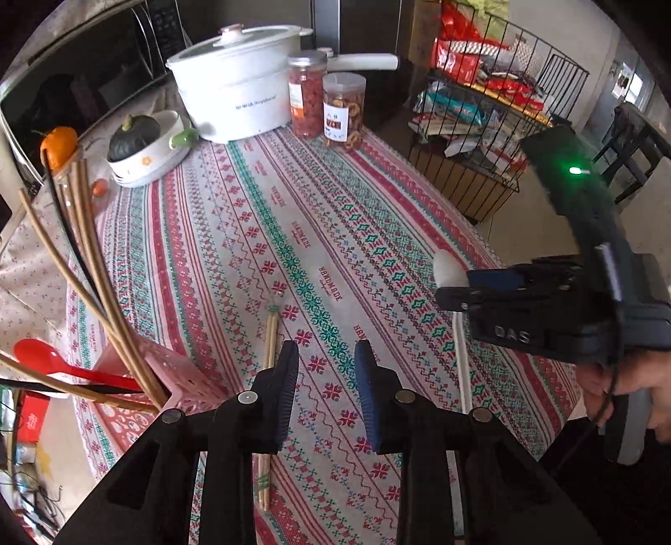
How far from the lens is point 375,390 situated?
0.270 feet

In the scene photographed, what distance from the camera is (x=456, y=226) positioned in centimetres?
29.3

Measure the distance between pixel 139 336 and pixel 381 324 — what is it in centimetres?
21.4

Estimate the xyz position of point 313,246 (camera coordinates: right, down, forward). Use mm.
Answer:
(-16, -42, 291)

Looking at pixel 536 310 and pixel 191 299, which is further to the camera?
pixel 191 299

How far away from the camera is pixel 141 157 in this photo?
292 millimetres

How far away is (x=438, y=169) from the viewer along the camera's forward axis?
0.590 metres

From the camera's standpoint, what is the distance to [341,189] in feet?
1.085

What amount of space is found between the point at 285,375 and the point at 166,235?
313 millimetres

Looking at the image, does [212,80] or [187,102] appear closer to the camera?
[212,80]

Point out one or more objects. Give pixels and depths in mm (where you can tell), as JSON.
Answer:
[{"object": "white pot", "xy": [239, 101], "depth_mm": 307}, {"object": "striped cloth", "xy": [336, 235], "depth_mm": 297}, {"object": "red spoon", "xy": [46, 361]}, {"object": "pink holder", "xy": [185, 377]}]

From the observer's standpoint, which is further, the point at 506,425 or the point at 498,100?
the point at 498,100

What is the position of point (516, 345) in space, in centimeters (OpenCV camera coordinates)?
(9.9, 3.3, 10.6)

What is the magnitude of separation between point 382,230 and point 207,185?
26.6 centimetres

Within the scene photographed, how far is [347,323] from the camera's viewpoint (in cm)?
24.9

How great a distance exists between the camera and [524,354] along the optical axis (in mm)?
216

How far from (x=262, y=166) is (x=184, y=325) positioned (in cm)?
25.7

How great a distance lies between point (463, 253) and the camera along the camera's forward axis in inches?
10.80
